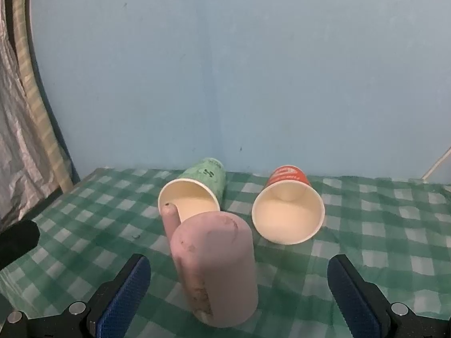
<question>In this wrist-camera image, is the pink mug closer to the camera than the orange paper cup near (288, 211) or farther from it?</question>
<answer>Closer</answer>
<question>The orange paper cup near (288, 211) is the destination. Which way should the green paper cup near (197, 195) be pushed: left or right?</question>
<answer>Right</answer>
<question>To head to the pink mug, should the green paper cup near (197, 195) move down or up in the image?</question>
<answer>Down</answer>
<question>If the gripper picked up the pink mug, would it bring it closer to the camera or farther from the camera to place it at the green paper cup near (197, 195)?</question>
<answer>Farther</answer>
<question>is the orange paper cup near (288, 211) left or right of the pink mug in this picture?</question>
<answer>Right</answer>
